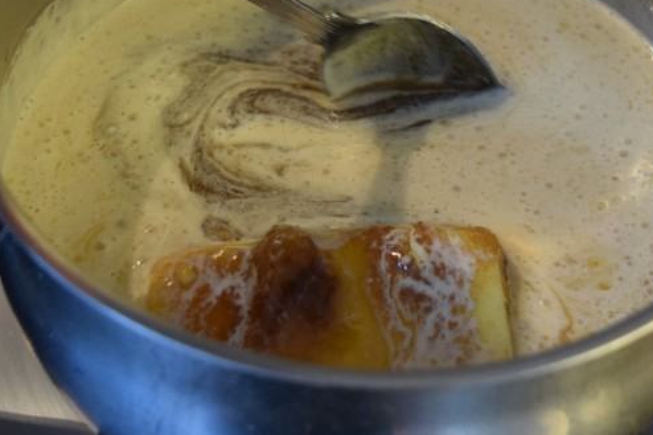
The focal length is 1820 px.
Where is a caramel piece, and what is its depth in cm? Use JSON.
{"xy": [348, 295], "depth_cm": 33.3}
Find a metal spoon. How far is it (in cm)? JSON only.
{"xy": [332, 31], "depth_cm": 39.0}
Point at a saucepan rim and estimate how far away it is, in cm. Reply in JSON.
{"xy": [464, 373], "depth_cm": 27.6}
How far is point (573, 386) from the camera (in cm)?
28.5
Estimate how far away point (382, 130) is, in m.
0.38
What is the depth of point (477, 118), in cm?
38.6
